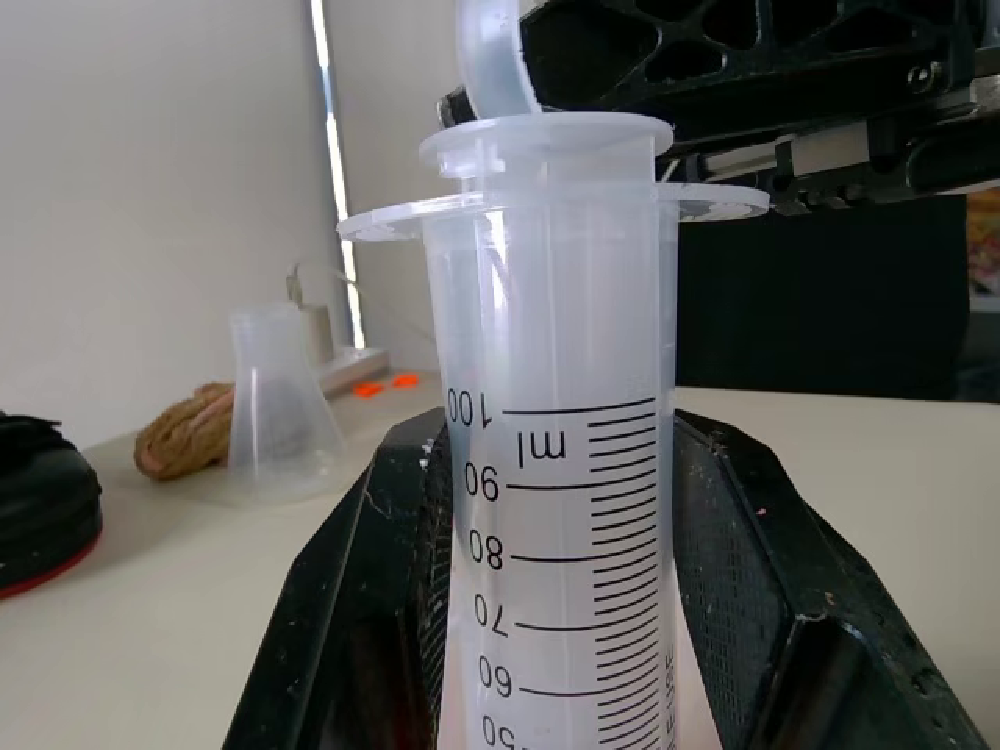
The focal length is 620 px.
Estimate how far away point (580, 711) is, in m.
0.091
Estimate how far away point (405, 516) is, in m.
0.070
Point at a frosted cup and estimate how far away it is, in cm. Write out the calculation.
Location: (289, 407)
Opposite edges: (235, 403), (325, 403)
Span in the image = 325 − 235 = 90 px
Real span ≈ 6.2 cm
Distance = focal length × real span / span in the image = 620 × 6.2 / 90 = 42.7 cm
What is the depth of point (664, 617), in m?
0.095
